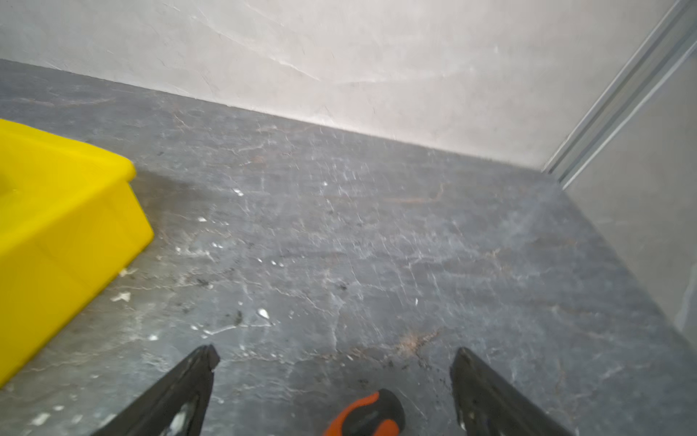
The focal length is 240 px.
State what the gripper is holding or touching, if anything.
Nothing that can be seen; its fingers are open.

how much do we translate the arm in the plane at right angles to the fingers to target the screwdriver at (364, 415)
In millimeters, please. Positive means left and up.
[-17, -68]

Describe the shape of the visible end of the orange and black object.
Its visible end is rounded.

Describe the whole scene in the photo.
A dark grey, marble-patterned surface scattered with small pale specks and debris stretches back to a light grey wall. Part of a bright yellow container is at the left edge. Two dark gripper fingers show at the bottom, with the rounded end of an orange and black object between them.

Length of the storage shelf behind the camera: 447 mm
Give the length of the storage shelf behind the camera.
447 mm

